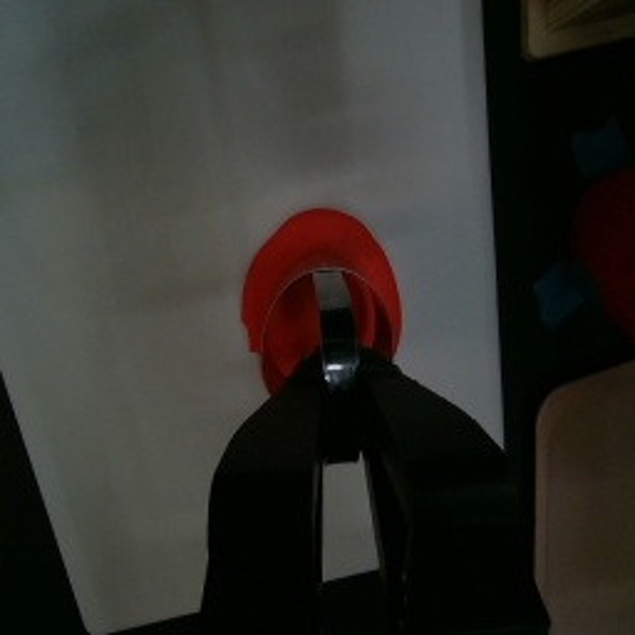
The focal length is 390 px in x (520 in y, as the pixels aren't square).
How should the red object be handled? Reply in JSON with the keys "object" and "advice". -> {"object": "red rounded object", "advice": "Grip it gently and lift it slowly, since it is not clear how soft or firm it is."}
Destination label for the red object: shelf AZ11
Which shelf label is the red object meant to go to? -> The red object should go to shelf AZ11.
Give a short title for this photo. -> Black gripper over a red object
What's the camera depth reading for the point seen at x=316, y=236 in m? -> 0.19 m.
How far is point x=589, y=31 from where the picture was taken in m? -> 0.18 m.
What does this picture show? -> A black two-fingered gripper reaches toward a bright red rounded object with a shiny metal strip in front of it, over a pale board on a dark surface.
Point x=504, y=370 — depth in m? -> 0.23 m.
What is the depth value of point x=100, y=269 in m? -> 0.20 m.
